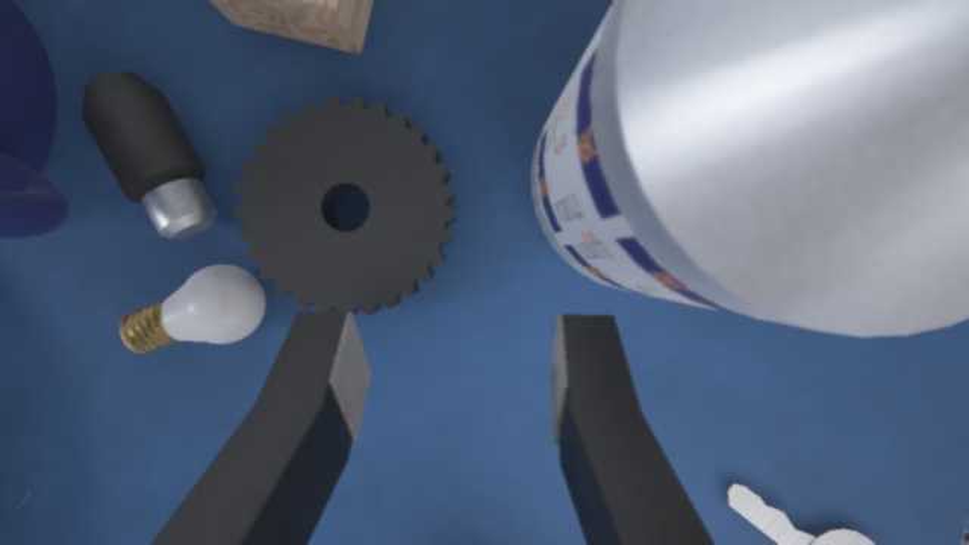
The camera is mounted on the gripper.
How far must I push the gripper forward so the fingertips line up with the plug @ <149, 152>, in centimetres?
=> 4.9
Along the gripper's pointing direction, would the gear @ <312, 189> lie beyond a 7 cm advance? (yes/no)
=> No.
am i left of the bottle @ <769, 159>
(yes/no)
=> Yes.
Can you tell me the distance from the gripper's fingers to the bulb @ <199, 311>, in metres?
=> 0.072
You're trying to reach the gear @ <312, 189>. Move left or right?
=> left
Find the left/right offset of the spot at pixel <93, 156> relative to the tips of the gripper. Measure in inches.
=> 4.3 to the left
